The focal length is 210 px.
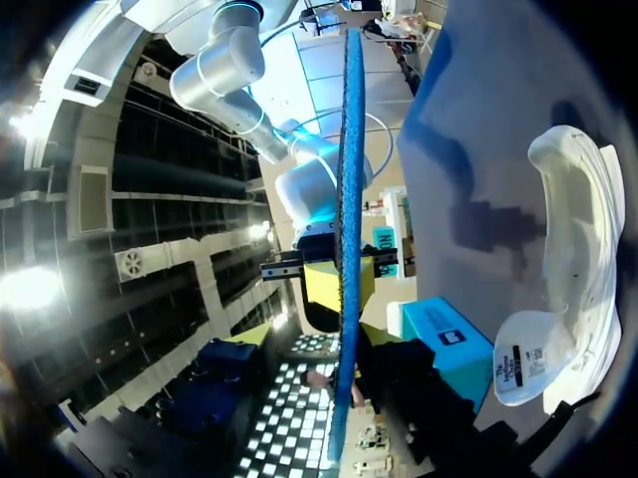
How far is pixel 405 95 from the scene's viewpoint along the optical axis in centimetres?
177.0

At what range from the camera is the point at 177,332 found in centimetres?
370.3

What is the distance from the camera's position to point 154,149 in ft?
9.931

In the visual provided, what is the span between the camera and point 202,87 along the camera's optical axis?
0.857 ft

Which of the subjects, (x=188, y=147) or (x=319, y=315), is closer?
(x=319, y=315)

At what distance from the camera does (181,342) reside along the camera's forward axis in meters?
3.753

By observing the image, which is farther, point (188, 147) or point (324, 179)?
point (188, 147)

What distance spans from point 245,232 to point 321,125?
4.790 meters

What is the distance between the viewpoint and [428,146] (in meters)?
0.518

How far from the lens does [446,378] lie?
0.262m

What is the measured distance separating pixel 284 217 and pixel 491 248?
6.998 feet

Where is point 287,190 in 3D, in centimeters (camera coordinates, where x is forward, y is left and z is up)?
(35.2, 5.1, 9.2)

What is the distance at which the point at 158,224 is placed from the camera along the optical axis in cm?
341.6

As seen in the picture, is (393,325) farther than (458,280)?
Yes

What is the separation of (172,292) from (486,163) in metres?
5.044

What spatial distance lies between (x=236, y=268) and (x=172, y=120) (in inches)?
171.42

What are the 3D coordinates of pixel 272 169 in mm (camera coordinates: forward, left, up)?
(2122, 475, 793)

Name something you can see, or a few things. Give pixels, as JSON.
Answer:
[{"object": "insole", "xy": [346, 200]}]
